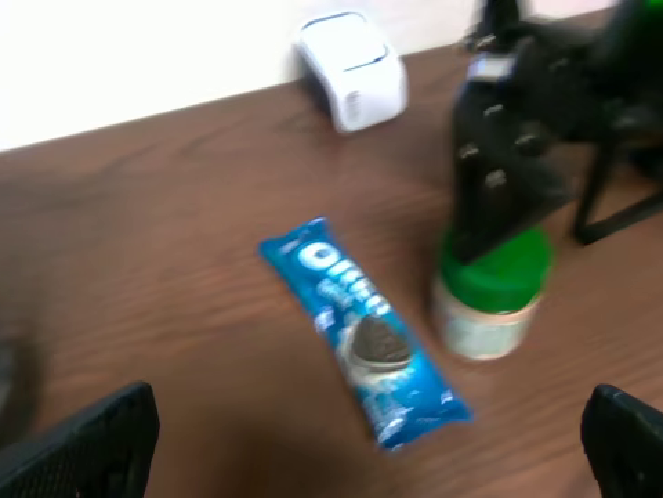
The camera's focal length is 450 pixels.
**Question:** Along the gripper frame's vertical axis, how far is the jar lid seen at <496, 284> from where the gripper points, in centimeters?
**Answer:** Down: 5.6 centimeters.

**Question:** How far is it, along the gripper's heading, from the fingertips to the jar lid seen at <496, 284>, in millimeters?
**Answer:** 148 millimeters.

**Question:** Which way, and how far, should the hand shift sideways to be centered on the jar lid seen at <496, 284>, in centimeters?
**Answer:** Right: 7.4 centimeters.

